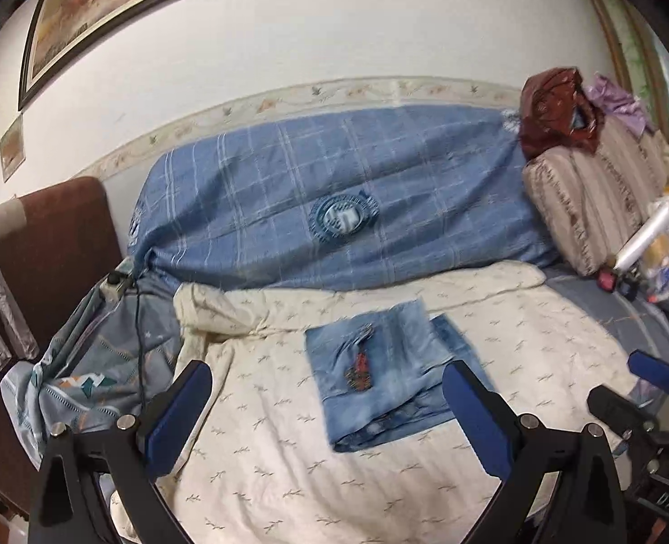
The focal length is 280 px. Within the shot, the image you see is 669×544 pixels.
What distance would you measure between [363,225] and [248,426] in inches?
18.20

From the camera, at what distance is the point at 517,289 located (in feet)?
1.627

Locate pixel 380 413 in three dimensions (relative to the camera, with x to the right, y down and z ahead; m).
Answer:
(0.052, 0.154, 0.271)

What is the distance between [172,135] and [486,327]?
1.067 m

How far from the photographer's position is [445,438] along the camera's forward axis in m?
0.278

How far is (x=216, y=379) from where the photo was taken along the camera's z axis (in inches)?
16.91

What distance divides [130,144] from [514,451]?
1187 millimetres

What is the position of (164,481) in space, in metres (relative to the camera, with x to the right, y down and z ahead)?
(-0.221, 0.274, 0.232)

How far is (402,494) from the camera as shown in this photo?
22.5 cm

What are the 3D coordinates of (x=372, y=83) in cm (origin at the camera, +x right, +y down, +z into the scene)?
(13.4, -63.9, 77.7)

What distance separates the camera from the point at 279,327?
54.9cm

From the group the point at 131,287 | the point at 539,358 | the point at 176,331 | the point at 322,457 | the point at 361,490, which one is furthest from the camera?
the point at 131,287

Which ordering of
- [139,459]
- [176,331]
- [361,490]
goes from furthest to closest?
[176,331], [361,490], [139,459]

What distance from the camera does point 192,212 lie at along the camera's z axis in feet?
1.919

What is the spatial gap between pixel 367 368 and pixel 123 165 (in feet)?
3.559

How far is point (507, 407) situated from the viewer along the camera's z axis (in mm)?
70

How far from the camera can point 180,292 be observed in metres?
0.490

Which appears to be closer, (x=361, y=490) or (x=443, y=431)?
(x=361, y=490)

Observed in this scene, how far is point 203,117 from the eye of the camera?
0.757m

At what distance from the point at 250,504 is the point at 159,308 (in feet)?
1.499

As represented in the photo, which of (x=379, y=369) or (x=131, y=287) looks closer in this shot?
(x=379, y=369)

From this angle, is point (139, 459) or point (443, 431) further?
point (443, 431)

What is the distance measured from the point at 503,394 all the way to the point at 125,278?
800 mm
